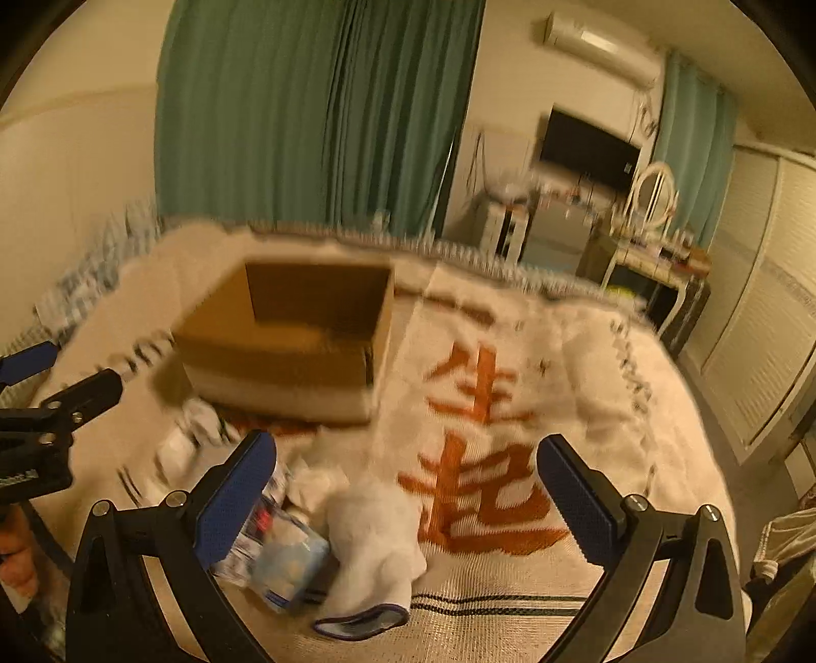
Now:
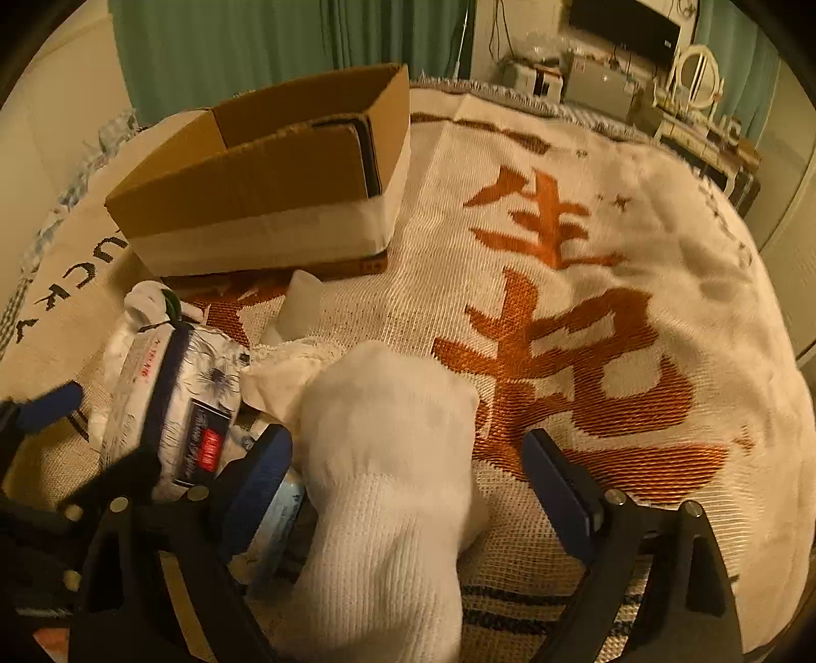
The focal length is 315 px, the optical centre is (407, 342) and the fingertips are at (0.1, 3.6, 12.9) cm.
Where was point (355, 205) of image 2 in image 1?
[358, 390]
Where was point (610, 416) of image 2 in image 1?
[498, 516]
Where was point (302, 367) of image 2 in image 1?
[327, 483]
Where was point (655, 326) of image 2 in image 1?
[532, 467]
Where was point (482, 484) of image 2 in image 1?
[424, 551]
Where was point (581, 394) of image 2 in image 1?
[484, 505]
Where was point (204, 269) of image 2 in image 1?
[246, 405]
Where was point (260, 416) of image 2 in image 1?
[297, 509]
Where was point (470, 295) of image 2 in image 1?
[422, 446]
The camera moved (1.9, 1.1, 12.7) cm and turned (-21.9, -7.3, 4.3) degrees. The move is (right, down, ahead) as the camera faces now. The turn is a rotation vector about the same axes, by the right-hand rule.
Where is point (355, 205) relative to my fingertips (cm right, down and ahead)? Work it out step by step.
Match in image 1: (358, 390)
Lens distortion: too large to triangulate
Depth ≈ 15.8 cm
Right of the camera ≈ -2.8 cm
Down from the camera ≈ -7.4 cm
Offset = (right, down, depth) − fingertips = (-2.8, -7.4, 15.8) − (0.1, 3.6, 12.9) = (-2.9, -11.0, 2.9) cm
Between the fingers? no
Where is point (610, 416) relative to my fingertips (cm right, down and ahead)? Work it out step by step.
Match in image 1: (498, 516)
Lens distortion: too large to triangulate
Depth ≈ 11.7 cm
Right of the camera ≈ 9.1 cm
Down from the camera ≈ 3.3 cm
Offset = (right, down, depth) − fingertips = (9.1, 3.3, 11.7) − (0.1, 3.6, 12.9) = (9.0, -0.3, -1.2) cm
Between the fingers? no
